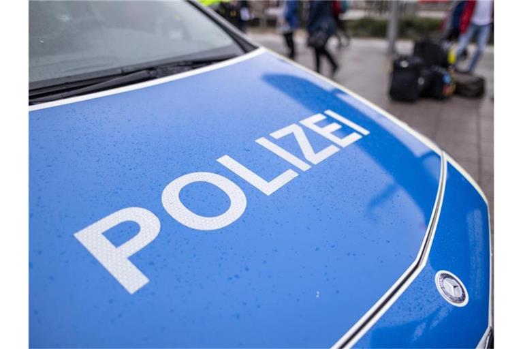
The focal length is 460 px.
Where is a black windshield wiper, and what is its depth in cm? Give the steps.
Location: (117, 78)
Endpoints: (29, 99), (233, 56)
Size in pixels = √((233 - 29)² + (99 - 56)²) = 208 px
True size ≈ 59.4 cm
Distance from the camera = focal length · true size / size in pixels = 460 · 59.4 / 208 = 131.4 cm
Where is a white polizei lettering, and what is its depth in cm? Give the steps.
Location: (223, 183)
Endpoints: (94, 257), (352, 122)
Size in pixels = √((352 - 94)² + (257 - 122)²) = 291 px
True size ≈ 66.1 cm
Distance from the camera = focal length · true size / size in pixels = 460 · 66.1 / 291 = 104.5 cm
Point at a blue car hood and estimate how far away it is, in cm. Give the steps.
Location: (237, 261)
Endpoints: (29, 227), (434, 193)
Size in pixels = √((434 - 29)² + (227 - 193)²) = 406 px
True size ≈ 94.7 cm
Distance from the camera = focal length · true size / size in pixels = 460 · 94.7 / 406 = 107.3 cm
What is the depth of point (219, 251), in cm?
100.8
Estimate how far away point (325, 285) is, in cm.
100.4
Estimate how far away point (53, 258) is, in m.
0.967
